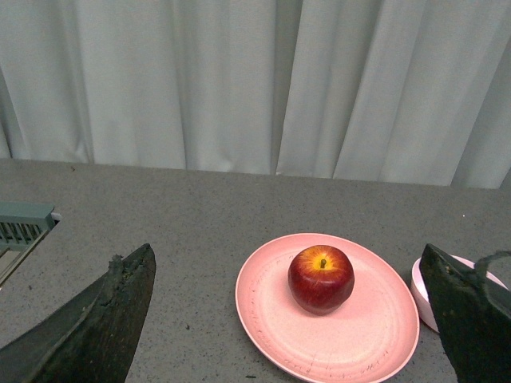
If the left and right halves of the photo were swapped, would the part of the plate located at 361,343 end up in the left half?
Yes
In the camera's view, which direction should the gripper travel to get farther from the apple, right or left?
Left
